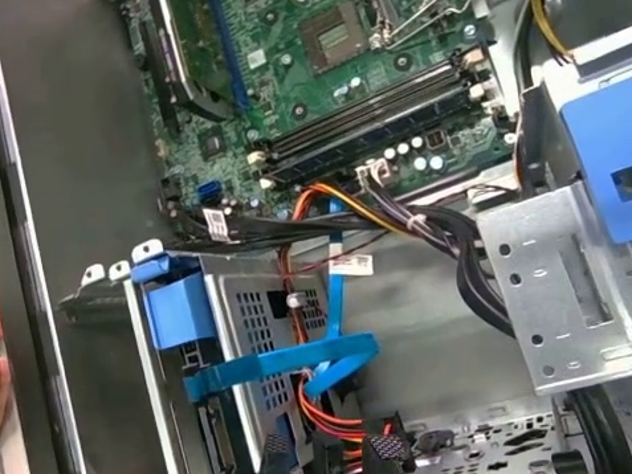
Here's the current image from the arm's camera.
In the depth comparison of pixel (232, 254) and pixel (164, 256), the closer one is pixel (164, 256).
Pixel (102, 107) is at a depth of 0.362 m.
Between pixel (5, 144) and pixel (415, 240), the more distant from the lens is pixel (415, 240).
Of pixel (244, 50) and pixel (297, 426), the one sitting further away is pixel (244, 50).
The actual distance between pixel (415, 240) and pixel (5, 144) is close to 0.245 m.
